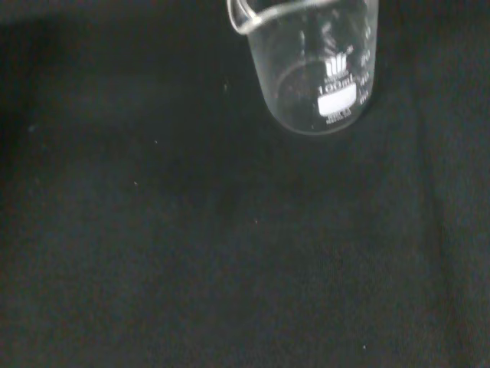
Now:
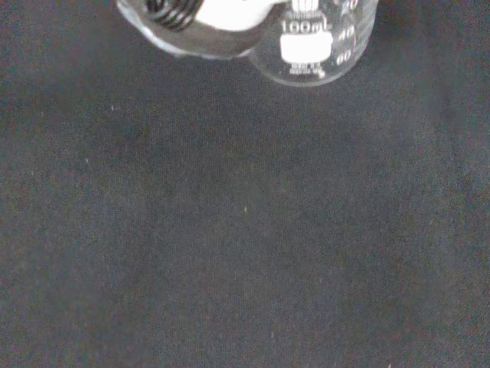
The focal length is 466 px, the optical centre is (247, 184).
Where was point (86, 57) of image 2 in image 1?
[138, 103]
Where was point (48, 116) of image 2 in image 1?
[107, 149]
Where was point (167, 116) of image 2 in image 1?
[198, 149]
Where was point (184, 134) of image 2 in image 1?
[210, 163]
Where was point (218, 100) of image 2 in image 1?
[239, 136]
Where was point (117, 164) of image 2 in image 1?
[158, 186]
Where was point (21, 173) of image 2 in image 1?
[85, 193]
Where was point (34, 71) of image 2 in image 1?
[97, 114]
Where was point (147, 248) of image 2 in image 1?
[178, 252]
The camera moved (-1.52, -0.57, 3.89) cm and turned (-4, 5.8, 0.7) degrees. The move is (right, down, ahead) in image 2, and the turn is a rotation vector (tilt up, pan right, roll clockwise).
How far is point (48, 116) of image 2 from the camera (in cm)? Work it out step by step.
In image 1: (107, 149)
Lens distortion: small
Corrected for the turn = (107, 149) rotated by (4, -5.8, -0.7) degrees = (52, 116)
Shift in x = 52 - 48 = 4 px, too small to triangulate
Depth ≈ 18.3 cm
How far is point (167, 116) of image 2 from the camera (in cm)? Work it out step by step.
In image 1: (198, 149)
Lens distortion: small
Corrected for the turn = (198, 149) rotated by (4, -5.8, -0.7) degrees = (148, 116)
Shift in x = 148 - 167 = -19 px
Pixels from centre = 148 - 247 = -99 px
Depth = (focal length * move right - pixels from centre * move ahead) / shift = (466 * (-1.52) - (-99) * 3.89) / (-19) = (-708.32 - (-385.11)) / (-19) = -323.21 / (-19) = 17.0 cm
